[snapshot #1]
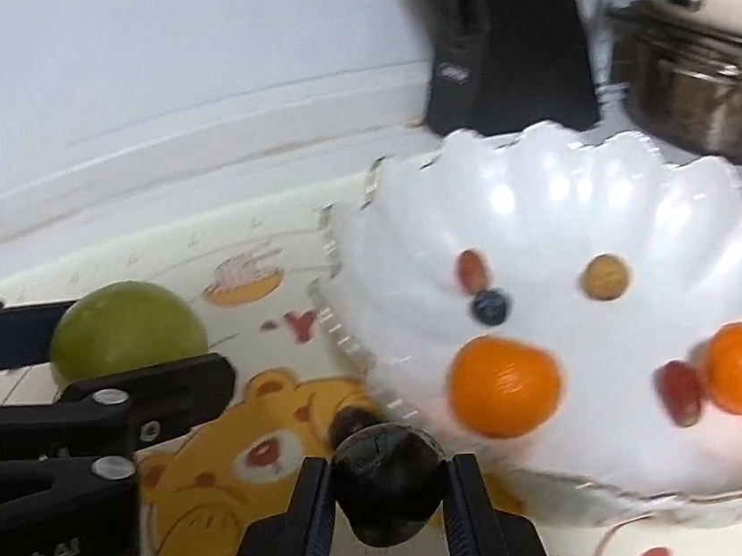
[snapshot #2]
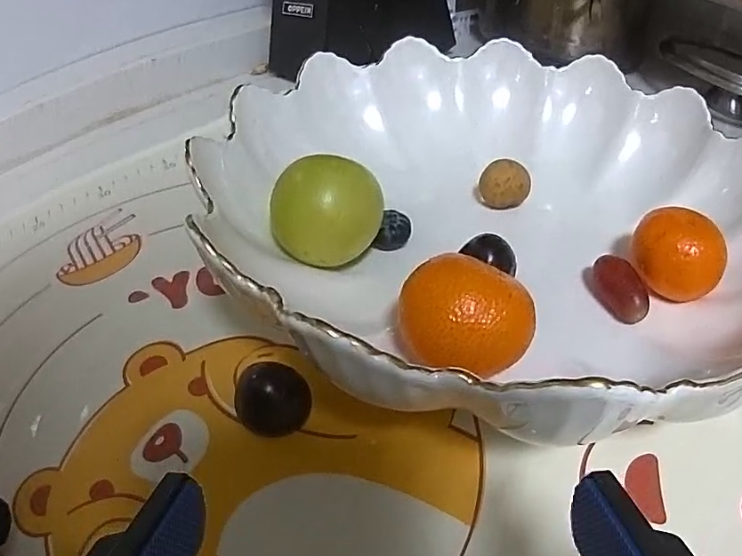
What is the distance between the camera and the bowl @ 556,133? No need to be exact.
About 31 cm.
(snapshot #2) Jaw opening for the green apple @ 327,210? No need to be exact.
About 5 cm.
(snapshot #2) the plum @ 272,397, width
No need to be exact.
3 cm, roughly.
